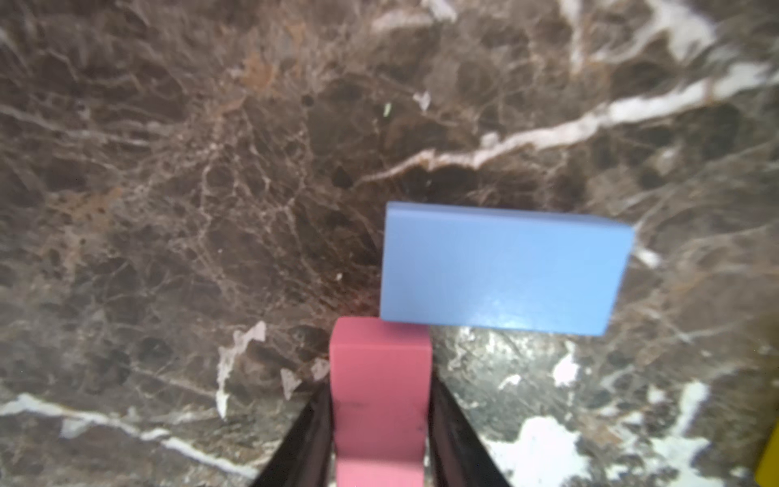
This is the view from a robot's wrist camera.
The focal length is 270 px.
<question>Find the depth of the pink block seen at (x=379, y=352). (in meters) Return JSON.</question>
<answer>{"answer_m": 0.075}</answer>
